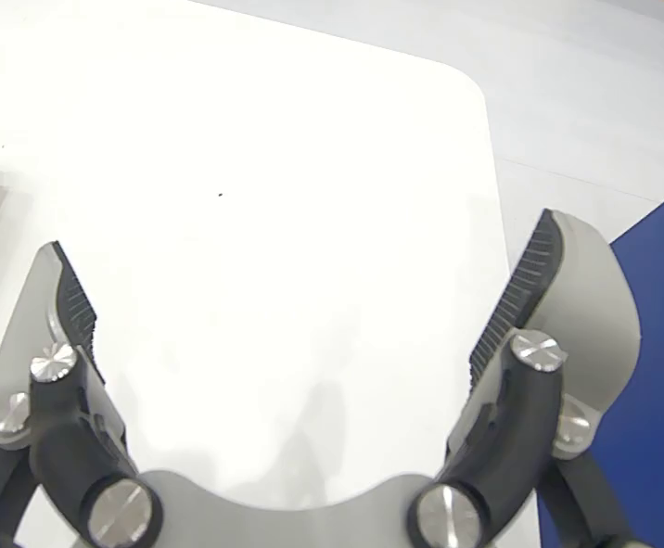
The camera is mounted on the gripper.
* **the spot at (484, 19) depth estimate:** 188 cm
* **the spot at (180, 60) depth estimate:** 39 cm
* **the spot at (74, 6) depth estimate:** 40 cm
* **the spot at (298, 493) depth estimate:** 25 cm
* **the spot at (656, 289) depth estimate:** 32 cm
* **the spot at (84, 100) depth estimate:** 34 cm
